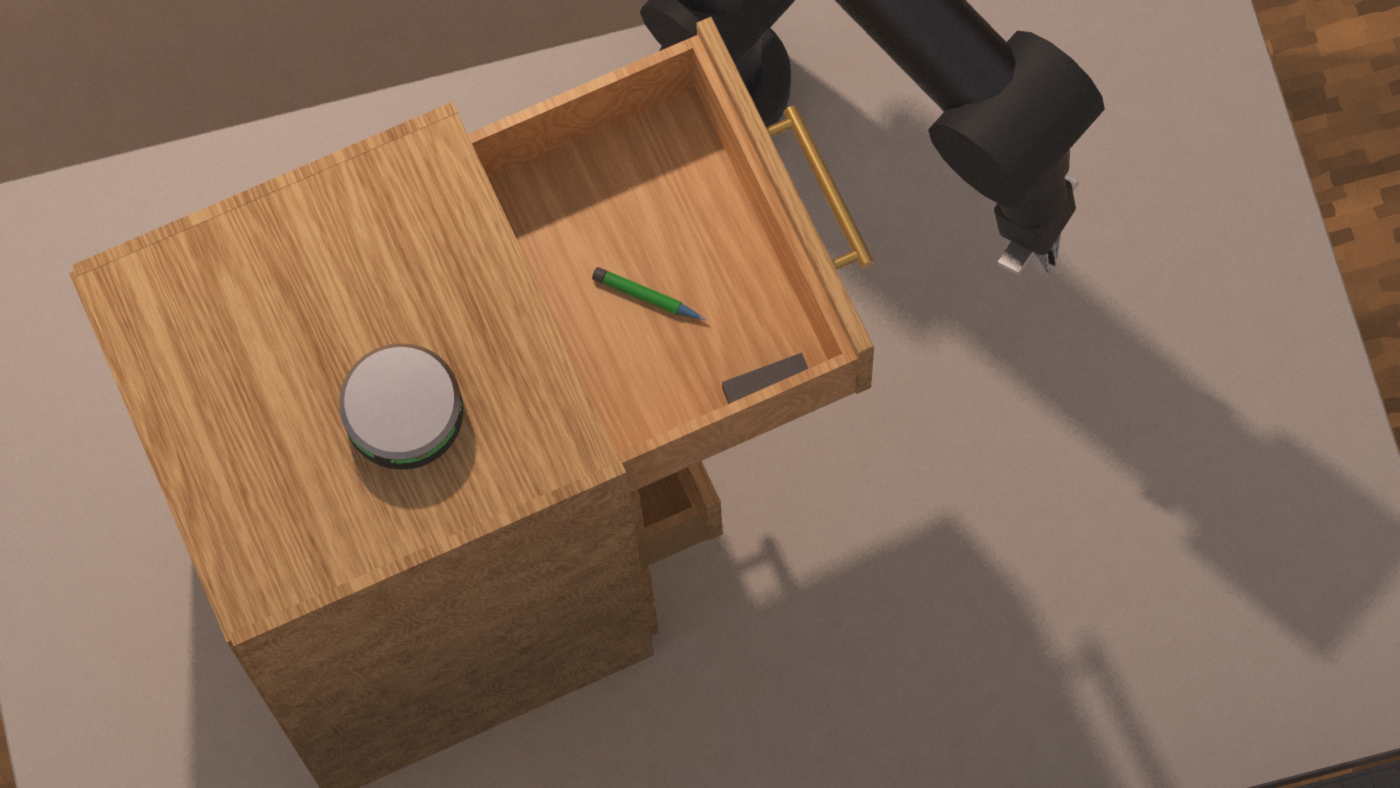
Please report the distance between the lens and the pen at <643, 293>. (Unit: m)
roughly 2.74 m

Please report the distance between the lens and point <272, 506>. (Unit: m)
roughly 2.59 m

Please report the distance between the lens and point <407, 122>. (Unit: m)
roughly 2.67 m

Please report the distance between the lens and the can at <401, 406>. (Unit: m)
roughly 2.57 m

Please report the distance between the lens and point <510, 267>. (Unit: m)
roughly 2.64 m

